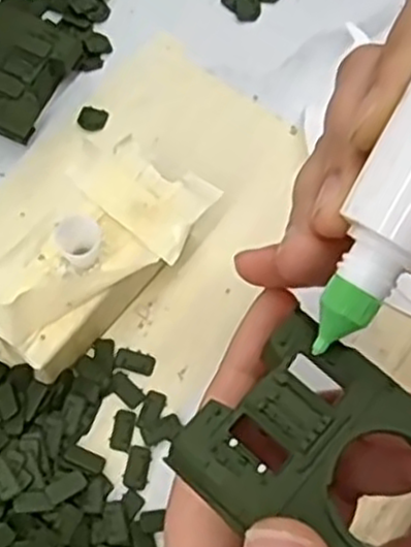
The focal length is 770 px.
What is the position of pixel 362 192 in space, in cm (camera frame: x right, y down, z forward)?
(3.2, -1.6, 16.0)

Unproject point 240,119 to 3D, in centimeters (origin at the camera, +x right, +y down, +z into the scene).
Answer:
(1.3, -6.2, 31.2)

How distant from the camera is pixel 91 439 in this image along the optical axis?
0.863 feet

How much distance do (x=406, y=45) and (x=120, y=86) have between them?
167 millimetres

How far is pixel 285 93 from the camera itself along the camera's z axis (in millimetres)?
315

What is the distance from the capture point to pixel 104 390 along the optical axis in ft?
0.88

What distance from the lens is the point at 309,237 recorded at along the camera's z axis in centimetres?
17.6

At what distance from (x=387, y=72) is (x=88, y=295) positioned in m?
0.12

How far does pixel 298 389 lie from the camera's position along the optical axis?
16.8 centimetres

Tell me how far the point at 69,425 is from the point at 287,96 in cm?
15.6

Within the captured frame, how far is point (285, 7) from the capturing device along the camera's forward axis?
1.091 feet

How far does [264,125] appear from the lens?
31.1 cm

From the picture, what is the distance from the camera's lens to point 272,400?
166mm

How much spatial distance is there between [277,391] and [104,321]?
12.0 centimetres

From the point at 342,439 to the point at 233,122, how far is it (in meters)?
0.17

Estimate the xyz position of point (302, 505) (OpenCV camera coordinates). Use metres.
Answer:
(0.019, 0.047, 0.157)

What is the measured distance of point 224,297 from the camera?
285 mm

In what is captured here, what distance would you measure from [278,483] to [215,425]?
17mm
